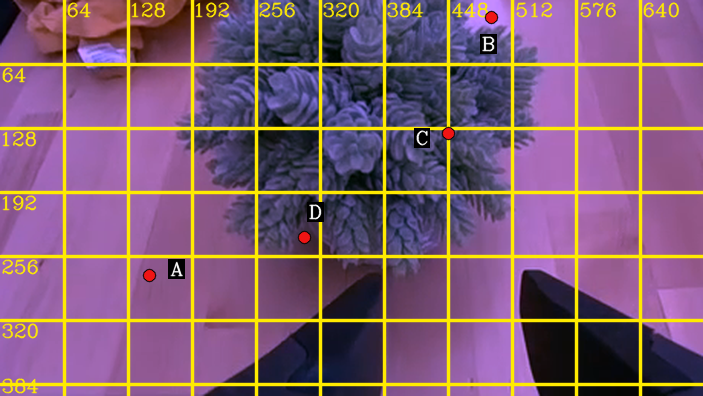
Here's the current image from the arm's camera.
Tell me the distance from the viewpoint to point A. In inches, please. about 11.7 inches
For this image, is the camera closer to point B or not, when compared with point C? no
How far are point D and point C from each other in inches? about 5.1 inches
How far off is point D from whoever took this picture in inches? about 11.4 inches
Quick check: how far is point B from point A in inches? about 11.5 inches
